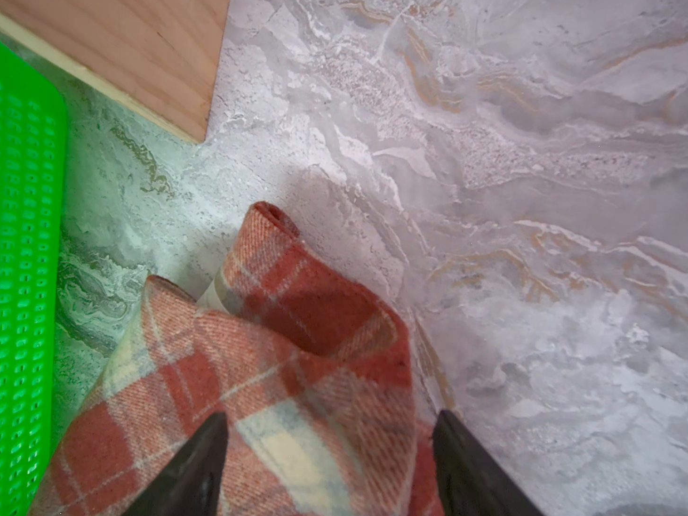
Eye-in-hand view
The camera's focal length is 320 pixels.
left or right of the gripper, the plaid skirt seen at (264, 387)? That's left.
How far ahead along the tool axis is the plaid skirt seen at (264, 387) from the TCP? Still 0.040 meters.
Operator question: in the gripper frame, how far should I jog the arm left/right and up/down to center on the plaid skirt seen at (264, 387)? Move the gripper 0.028 meters left and 0.028 meters down.
